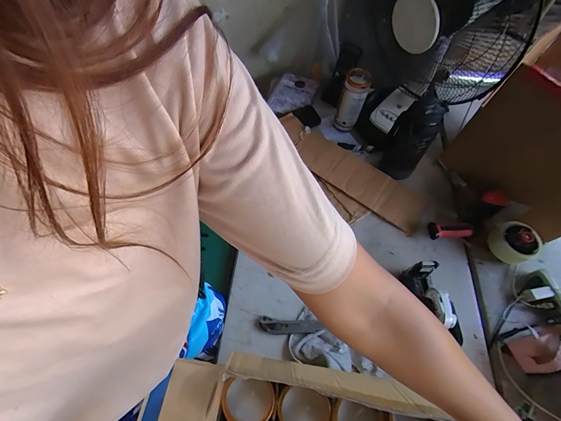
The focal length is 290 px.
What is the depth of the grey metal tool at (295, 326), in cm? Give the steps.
Edge pixels: (257, 323), (324, 328)
True span across the line of sight ≈ 14.8 cm
Apparent span = sqrt((324 - 257)^2 + (328 - 323)^2) = 67 px
Distance = focal length * true span / apparent span = 290 * 14.8 / 67 = 64.1 cm
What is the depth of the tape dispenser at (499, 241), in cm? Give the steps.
Edge pixels: (431, 238), (507, 197)
True span across the line of sight ≈ 22.2 cm
Apparent span = sqrt((507 - 431)^2 + (238 - 197)^2) = 86 px
Distance = focal length * true span / apparent span = 290 * 22.2 / 86 = 74.9 cm
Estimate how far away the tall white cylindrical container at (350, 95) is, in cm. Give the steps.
Edge pixels: (361, 68), (343, 131)
True span across the line of sight ≈ 19.3 cm
Apparent span = sqrt((361 - 343)^2 + (131 - 68)^2) = 66 px
Distance = focal length * true span / apparent span = 290 * 19.3 / 66 = 84.8 cm
